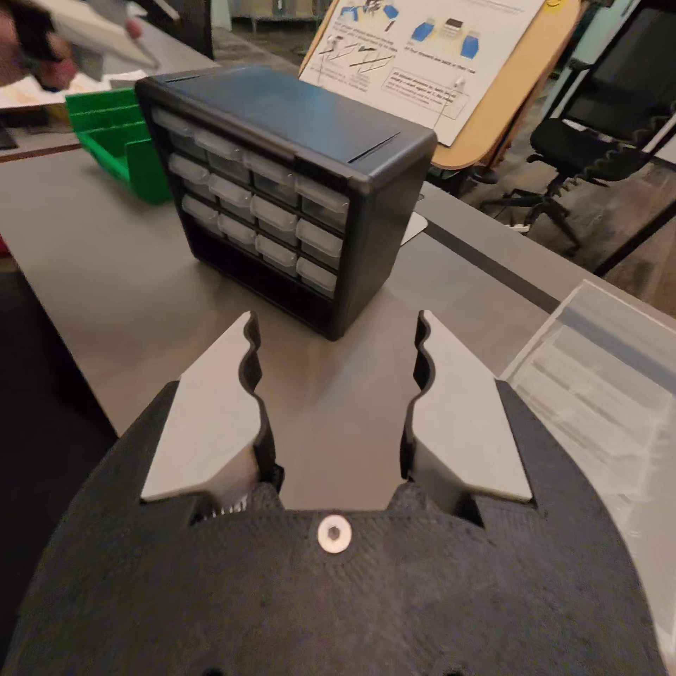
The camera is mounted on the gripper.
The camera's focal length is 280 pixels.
Say whether the point at x=435, y=389 sits closer to the lens than the point at x=169, y=257 does. Write 1 for yes and 0 for no. 1
Tell me the distance from the camera to the point at x=517, y=339. 43.5 cm
Give me the depth of the point at x=101, y=244. 43.5 cm
I want to know how far the point at x=29, y=352 is from the camera. 32.6 cm
how far between the point at x=29, y=352 and the point at x=546, y=207 233.7 cm
